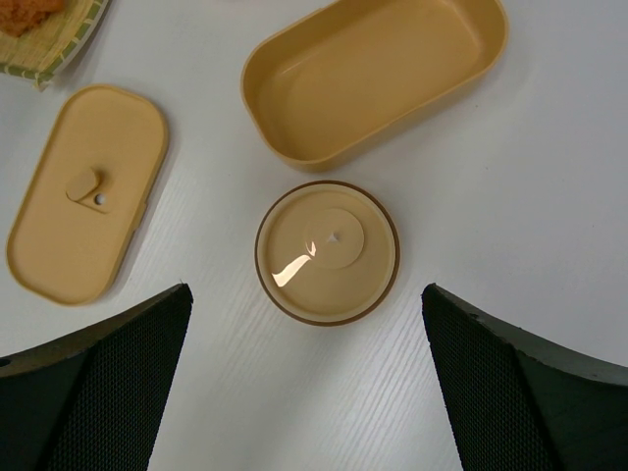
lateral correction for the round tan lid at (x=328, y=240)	Right
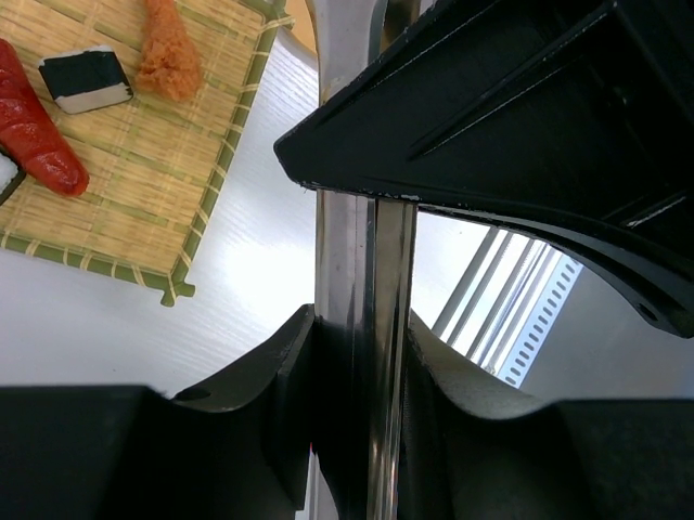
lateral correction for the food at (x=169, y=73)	Left
